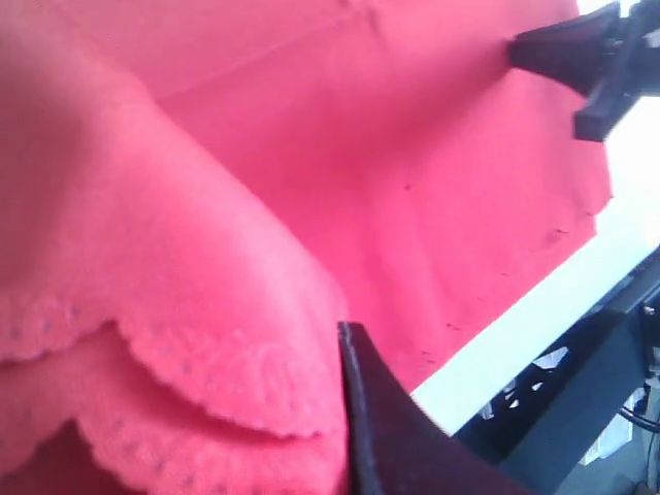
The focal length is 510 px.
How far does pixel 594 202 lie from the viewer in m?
0.470

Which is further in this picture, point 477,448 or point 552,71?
point 477,448

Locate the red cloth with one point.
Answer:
[207, 383]

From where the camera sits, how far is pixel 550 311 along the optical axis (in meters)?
0.473

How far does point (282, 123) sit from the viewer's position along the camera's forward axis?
0.299 meters

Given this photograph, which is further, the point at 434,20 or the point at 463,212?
the point at 463,212

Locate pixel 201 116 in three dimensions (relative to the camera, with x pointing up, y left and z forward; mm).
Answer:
(58, 68, 273)

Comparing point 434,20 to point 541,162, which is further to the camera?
point 541,162

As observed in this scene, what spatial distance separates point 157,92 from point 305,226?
0.114 m

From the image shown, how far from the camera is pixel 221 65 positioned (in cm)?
27.6

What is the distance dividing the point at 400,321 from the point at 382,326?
0.017m

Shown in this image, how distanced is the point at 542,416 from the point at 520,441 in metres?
0.039

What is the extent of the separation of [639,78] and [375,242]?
0.636ft

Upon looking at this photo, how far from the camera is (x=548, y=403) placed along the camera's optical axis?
542mm

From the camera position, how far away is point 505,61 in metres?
0.396

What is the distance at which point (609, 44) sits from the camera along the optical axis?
331mm

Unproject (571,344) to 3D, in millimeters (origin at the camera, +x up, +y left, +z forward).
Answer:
(-127, -255, 536)

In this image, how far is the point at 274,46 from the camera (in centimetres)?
29.2
